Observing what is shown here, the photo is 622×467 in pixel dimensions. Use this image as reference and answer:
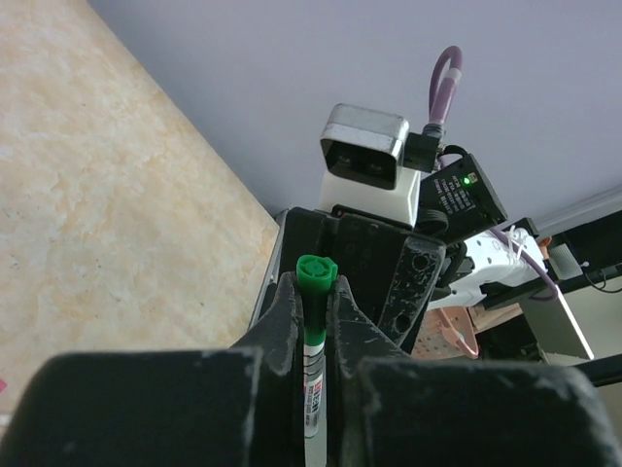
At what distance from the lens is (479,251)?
1.309 ft

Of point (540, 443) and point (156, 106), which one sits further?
point (156, 106)

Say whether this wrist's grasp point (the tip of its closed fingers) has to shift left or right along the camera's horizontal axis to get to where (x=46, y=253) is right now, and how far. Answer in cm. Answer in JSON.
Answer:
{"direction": "left", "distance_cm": 26.0}

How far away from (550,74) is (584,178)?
225mm

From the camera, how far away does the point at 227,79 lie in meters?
0.66

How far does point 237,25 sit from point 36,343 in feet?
1.73

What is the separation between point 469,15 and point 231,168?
48.8 centimetres

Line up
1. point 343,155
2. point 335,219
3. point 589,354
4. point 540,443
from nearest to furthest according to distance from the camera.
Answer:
point 540,443
point 343,155
point 335,219
point 589,354

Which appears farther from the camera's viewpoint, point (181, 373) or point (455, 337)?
point (455, 337)

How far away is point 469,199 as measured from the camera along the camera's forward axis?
266 millimetres

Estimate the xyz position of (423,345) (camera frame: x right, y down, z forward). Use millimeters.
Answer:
(271, 283, 958)

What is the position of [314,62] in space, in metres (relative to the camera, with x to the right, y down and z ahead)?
(-0.003, -0.286, 0.632)

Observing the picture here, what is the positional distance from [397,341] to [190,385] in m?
0.18

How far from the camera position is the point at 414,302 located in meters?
0.20

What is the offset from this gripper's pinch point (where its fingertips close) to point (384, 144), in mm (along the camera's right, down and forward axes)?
(32, -62, 34)

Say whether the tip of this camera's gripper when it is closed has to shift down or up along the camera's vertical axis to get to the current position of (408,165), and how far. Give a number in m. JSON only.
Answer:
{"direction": "up", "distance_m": 0.054}

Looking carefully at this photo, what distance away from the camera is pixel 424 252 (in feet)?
0.65

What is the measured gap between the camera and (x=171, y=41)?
627 mm

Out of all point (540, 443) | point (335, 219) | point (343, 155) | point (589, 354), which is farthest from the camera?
point (589, 354)

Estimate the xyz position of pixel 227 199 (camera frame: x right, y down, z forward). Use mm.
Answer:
(-152, -59, 653)

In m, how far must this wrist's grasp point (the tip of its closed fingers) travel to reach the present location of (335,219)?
0.08

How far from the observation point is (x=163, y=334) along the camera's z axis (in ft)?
1.43

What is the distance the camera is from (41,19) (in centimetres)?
47.3

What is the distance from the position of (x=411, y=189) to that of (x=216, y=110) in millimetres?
576

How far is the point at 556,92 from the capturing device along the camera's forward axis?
62.2cm

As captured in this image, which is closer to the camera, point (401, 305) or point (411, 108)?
point (401, 305)

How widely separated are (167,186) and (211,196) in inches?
3.52
